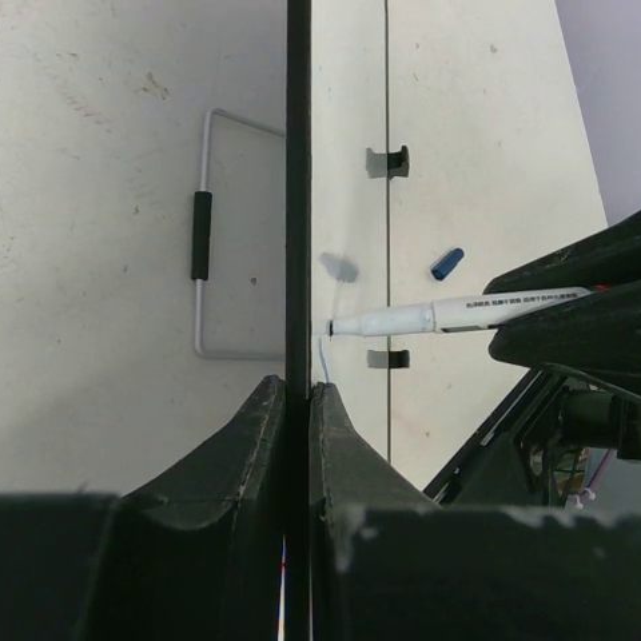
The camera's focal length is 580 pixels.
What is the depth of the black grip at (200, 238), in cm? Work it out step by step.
Physical span ≈ 5.3 cm
Endpoints: (199, 278), (203, 192)
Span in pixels = √((203 - 199)² + (278 - 192)²) = 86 px
Depth = focal length × physical span / span in pixels = 580 × 5.3 / 86 = 35.7 cm
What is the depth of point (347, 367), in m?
0.42
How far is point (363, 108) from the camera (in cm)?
44.9
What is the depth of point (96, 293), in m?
0.30
